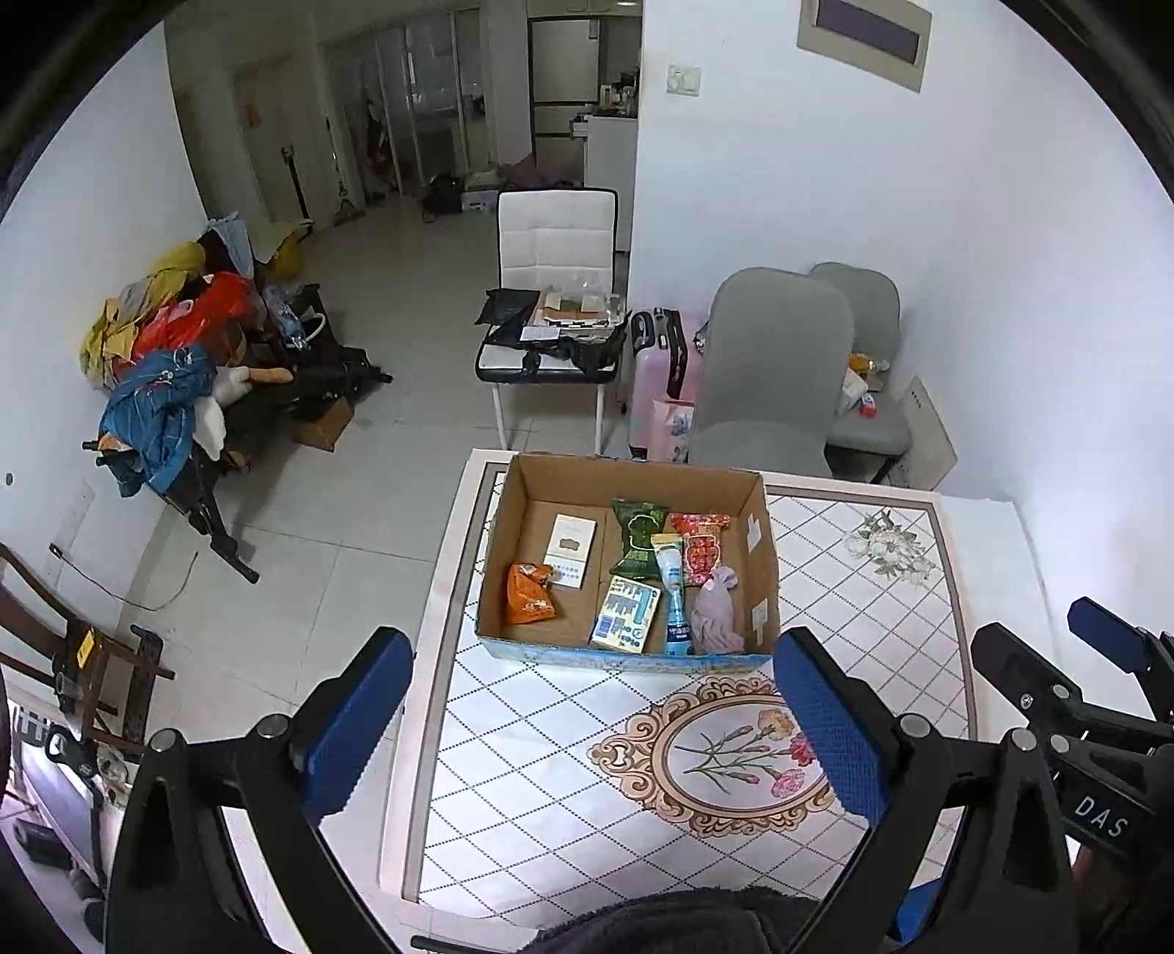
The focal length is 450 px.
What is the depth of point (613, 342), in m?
1.317
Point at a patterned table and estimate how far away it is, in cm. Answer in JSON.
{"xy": [557, 764], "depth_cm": 48.1}
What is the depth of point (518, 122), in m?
2.813
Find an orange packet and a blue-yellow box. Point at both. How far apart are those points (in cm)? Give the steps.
Orange packet: at (527, 593), depth ≈ 54.9 cm
Blue-yellow box: at (625, 613), depth ≈ 54.0 cm
Offset in the image plane ≈ 12.3 cm
Depth offset = 54.9 - 54.0 = 0.9 cm
Distance = sqrt(offset in the image plane^2 + depth offset^2) = sqrt(12.3^2 + 0.9^2) = 12.3 cm
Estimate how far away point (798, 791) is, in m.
0.448
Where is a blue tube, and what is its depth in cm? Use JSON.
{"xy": [674, 595], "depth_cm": 55.4}
